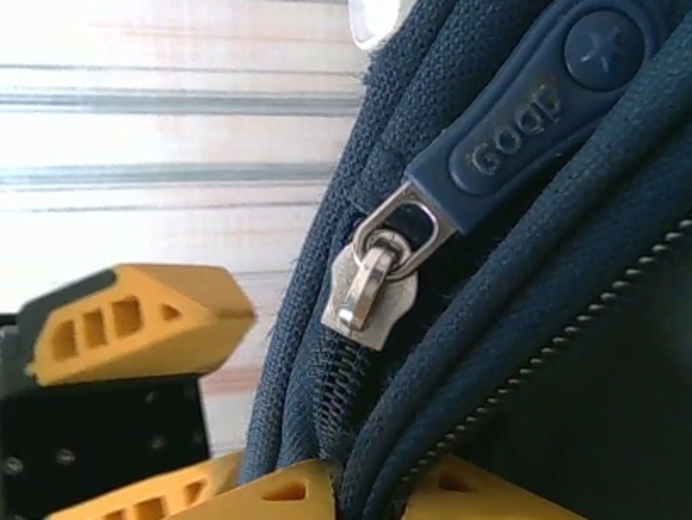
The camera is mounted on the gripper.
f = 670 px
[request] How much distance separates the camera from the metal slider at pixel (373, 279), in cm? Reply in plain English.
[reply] 8.2 centimetres from the camera.
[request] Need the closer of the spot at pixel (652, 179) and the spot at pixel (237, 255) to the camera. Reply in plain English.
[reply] The closer one is the spot at pixel (652, 179).
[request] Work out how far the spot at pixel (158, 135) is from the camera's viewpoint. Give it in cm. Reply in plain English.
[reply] Approximately 67.2 centimetres.
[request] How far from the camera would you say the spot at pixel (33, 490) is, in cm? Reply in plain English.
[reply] It's about 19.2 centimetres away.
